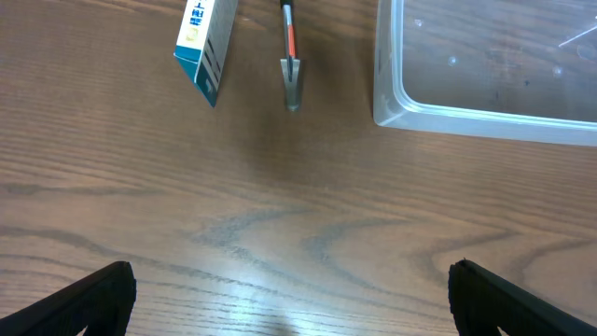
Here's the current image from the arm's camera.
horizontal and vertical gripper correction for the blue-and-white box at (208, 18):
Left by 3 inches and up by 3 inches.
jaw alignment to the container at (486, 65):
Right by 8 inches and up by 1 inch.
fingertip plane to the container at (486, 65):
11 inches.
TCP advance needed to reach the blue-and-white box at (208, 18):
8 inches.
